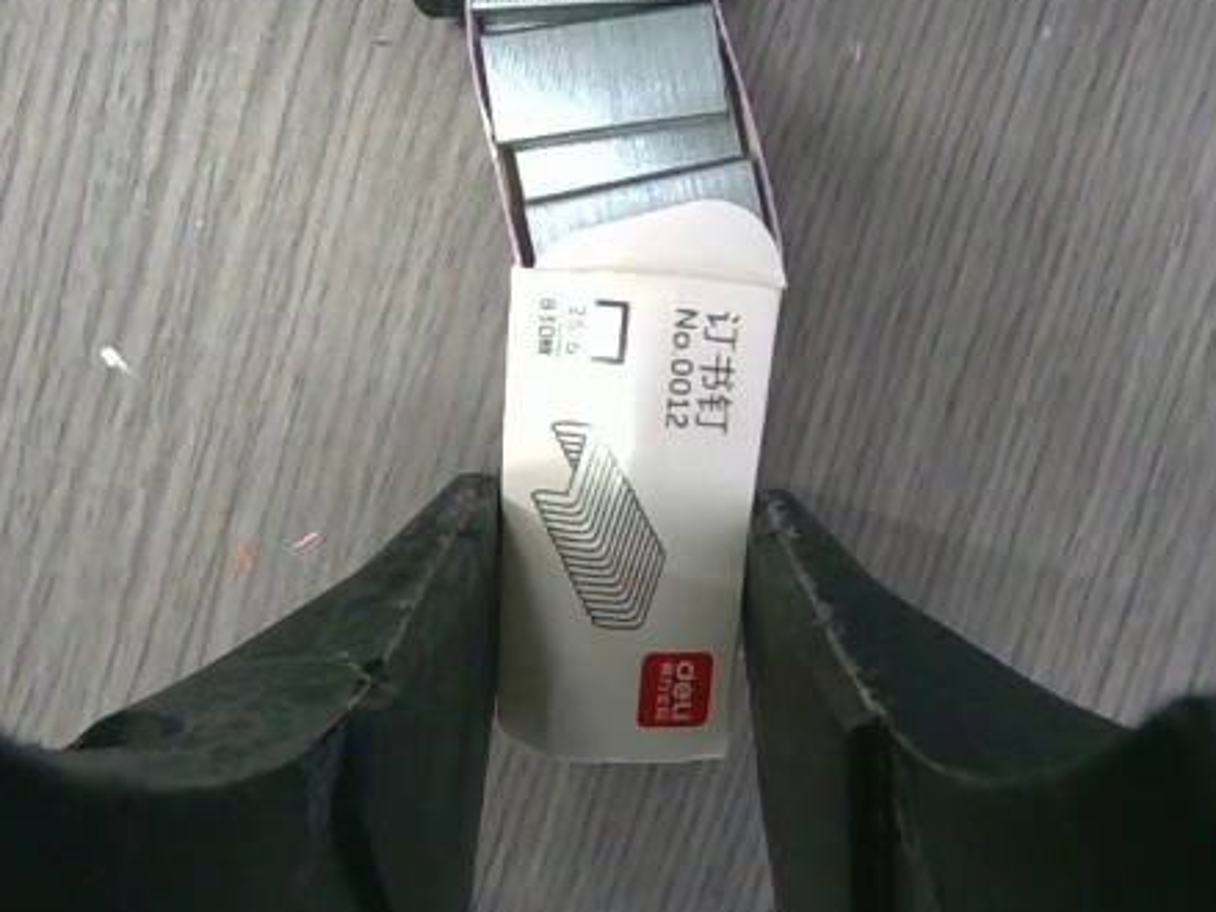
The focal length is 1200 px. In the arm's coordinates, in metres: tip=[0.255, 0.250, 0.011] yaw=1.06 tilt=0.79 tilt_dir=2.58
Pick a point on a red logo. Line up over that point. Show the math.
Red logo: at (678, 672)
Where the gripper would land: (619, 515)
Gap right in the picture ≈ 0.006 m
Gap up in the picture ≈ -0.014 m
Picture right, in the arm's axes = (cos(yaw), sin(yaw)) = (cos(1.06), sin(1.06)) = (0.489, 0.872)
Picture up, in the arm's axes = (-sin(yaw), cos(yaw)) = (-0.872, 0.489)
Move = gap right * picture right + gap up * picture up = 0.006 * (0.489, 0.872) + (-0.014) * (-0.872, 0.489) = (0.015, -0.002) m
New position = tip + move = (0.255, 0.250) + (0.015, -0.002) = (0.270, 0.248) m
Distance to move = sqrt(0.015^2 + (-0.002)^2) = 0.015 m
Lined up already (within 0.02 m)? 0.015 < 0.02, so yes
